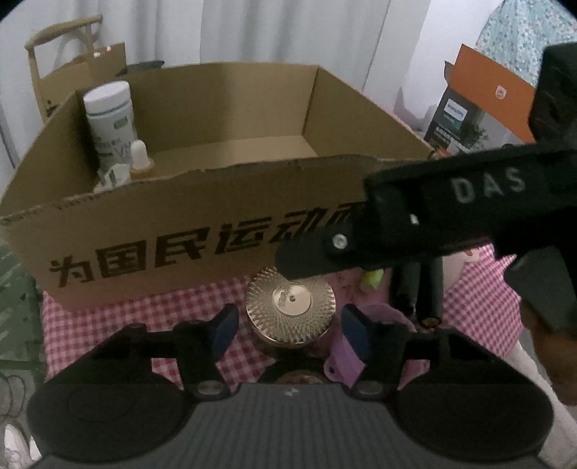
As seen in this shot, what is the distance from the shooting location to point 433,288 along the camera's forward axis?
0.219m

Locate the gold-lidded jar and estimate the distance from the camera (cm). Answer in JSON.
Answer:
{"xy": [290, 301], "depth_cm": 16.1}

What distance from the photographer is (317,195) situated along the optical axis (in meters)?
0.168

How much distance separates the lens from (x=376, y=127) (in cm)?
23.4

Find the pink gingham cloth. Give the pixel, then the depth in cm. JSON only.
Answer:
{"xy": [144, 310], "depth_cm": 18.3}

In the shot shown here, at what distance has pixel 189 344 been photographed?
0.084m

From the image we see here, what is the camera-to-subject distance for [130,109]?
21.8 cm

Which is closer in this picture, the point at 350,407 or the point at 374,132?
the point at 350,407

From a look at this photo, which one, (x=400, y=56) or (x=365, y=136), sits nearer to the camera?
(x=365, y=136)

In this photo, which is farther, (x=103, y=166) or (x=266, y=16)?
(x=266, y=16)

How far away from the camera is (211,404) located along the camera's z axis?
5.3 cm

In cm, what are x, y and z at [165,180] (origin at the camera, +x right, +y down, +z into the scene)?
(-5.9, -3.1, 11.6)

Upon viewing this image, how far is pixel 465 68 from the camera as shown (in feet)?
2.256

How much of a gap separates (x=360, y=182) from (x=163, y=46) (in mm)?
1176

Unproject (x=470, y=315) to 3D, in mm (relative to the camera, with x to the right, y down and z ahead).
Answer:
(181, 69, 219)

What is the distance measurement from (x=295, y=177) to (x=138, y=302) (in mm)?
152

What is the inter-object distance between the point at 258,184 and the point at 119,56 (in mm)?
1010

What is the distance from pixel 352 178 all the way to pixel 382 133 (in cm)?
10.1

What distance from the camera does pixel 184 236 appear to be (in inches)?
5.98
